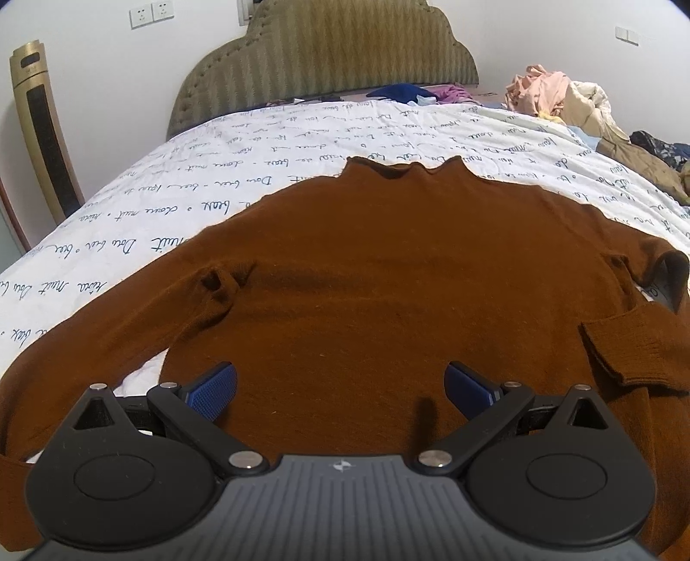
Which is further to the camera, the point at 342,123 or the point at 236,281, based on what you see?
the point at 342,123

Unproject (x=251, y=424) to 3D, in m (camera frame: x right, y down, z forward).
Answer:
(-0.047, 0.074, 0.157)

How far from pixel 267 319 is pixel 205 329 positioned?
45 mm

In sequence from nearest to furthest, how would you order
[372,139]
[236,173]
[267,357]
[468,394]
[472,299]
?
1. [468,394]
2. [267,357]
3. [472,299]
4. [236,173]
5. [372,139]

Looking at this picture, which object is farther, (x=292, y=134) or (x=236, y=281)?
(x=292, y=134)

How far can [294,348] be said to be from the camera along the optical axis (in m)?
0.195

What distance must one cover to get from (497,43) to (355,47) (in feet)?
4.264

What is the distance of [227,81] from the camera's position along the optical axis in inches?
40.63

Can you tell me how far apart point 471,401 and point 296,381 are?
0.333 feet

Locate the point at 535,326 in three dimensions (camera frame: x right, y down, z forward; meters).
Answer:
(0.136, 0.028, 0.194)

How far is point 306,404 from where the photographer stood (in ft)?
0.545

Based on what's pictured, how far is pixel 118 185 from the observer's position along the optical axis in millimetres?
488

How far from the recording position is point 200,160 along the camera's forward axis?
18.42 inches

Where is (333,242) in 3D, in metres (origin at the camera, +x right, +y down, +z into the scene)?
(-0.006, -0.038, 0.281)

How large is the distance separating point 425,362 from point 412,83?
1.916 meters

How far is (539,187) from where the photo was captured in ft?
1.184

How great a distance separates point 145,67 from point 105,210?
0.948 metres

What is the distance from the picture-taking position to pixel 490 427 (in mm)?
70

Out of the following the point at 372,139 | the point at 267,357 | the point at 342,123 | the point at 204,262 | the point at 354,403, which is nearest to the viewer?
the point at 354,403

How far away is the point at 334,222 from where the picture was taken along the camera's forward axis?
30.8 cm

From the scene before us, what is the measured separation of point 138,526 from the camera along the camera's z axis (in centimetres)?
3.5

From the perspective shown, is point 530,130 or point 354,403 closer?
point 354,403

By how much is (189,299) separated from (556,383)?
0.260 m
